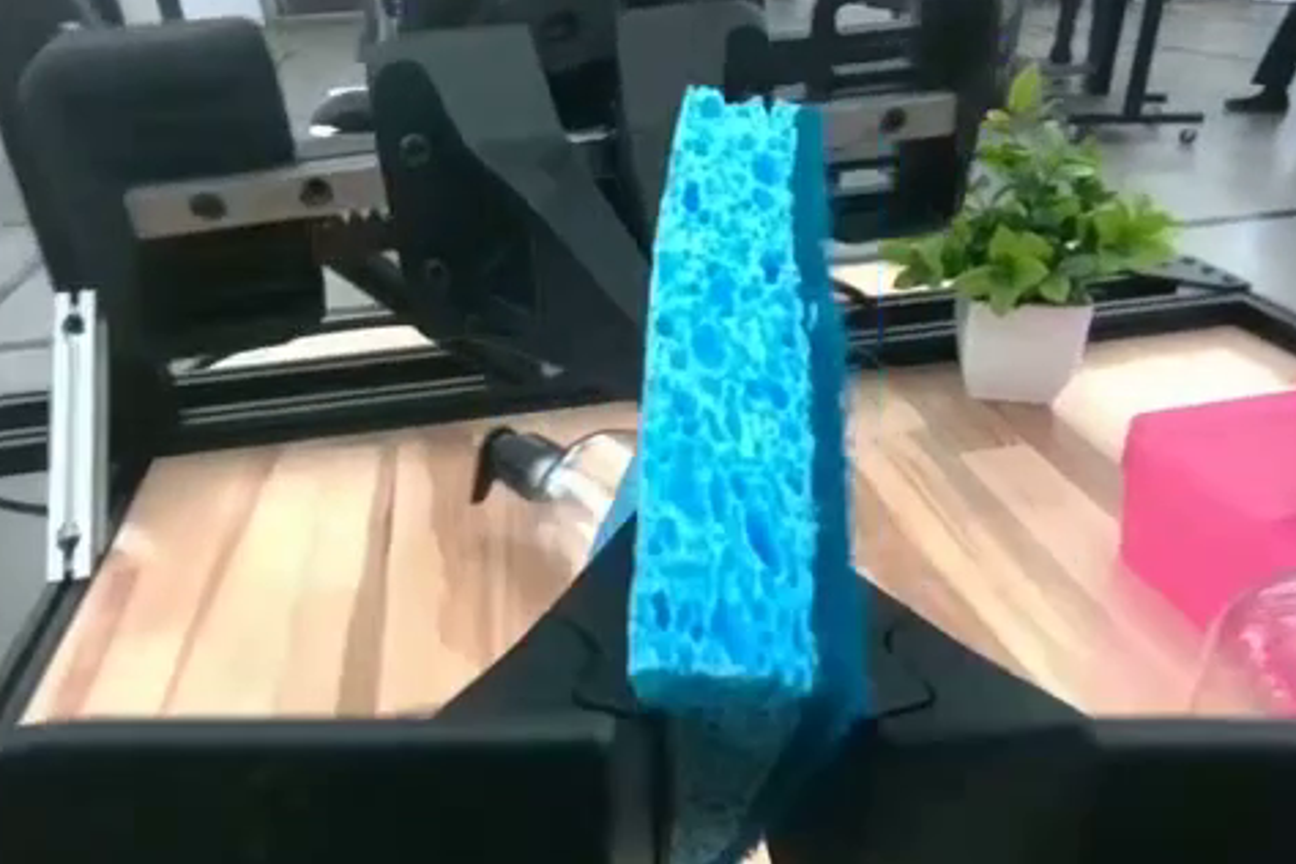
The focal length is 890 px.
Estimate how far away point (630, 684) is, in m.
0.061
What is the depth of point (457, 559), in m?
0.441
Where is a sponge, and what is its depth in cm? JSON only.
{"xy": [745, 668], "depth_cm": 5.5}
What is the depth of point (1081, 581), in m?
0.402
